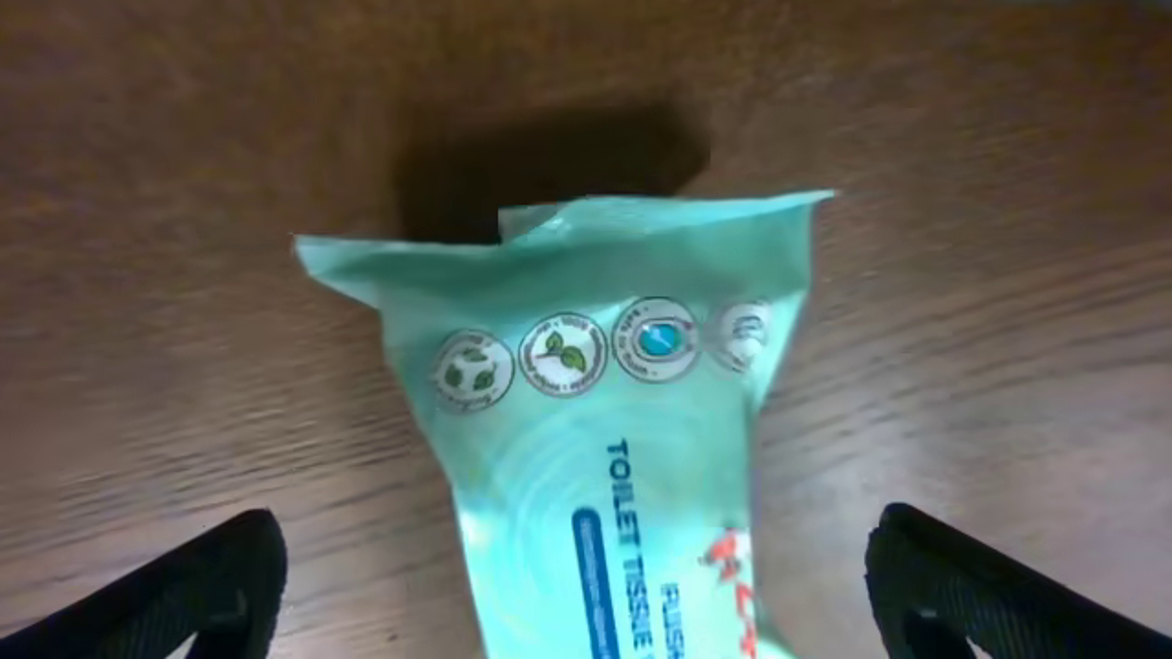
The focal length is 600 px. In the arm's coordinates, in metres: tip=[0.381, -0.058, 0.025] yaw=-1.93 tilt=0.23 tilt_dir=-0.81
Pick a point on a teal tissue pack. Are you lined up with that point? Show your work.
Teal tissue pack: at (605, 440)
Going straight down, the gripper lands at: (579, 523)
Error right in the image ≈ 0.004 m
Error up in the image ≈ 0.014 m
Image right, in the arm's axes = (cos(yaw), sin(yaw)) = (cos(-1.93), sin(-1.93)) = (-0.352, -0.936)
Image up, in the arm's axes = (-sin(yaw), cos(yaw)) = (0.936, -0.352)
Move = error right × image right + error up × image up = 0.004 × (-0.352, -0.936) + 0.014 × (0.936, -0.352) = (0.012, -0.009) m
Target = tip + move = (0.381, -0.058) + (0.012, -0.009) = (0.393, -0.067) m
Distance to move = √(0.012² + (-0.009)²) = 0.015 m
Lined up (within 0.02 m)? 0.015 < 0.02, so yes
